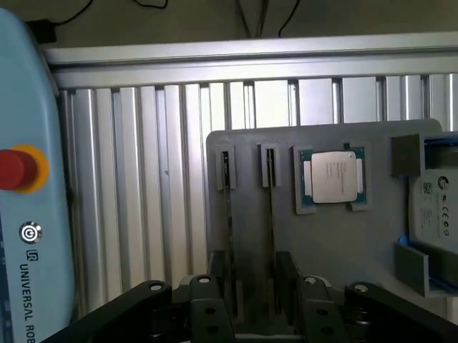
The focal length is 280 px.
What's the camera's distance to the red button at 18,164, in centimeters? I'd estimate 19.5 cm.
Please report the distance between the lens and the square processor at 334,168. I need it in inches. Approximately 9.1 in.
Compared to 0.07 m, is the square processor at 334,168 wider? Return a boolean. False
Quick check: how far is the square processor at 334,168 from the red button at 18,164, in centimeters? Somewhere around 23.7 cm.
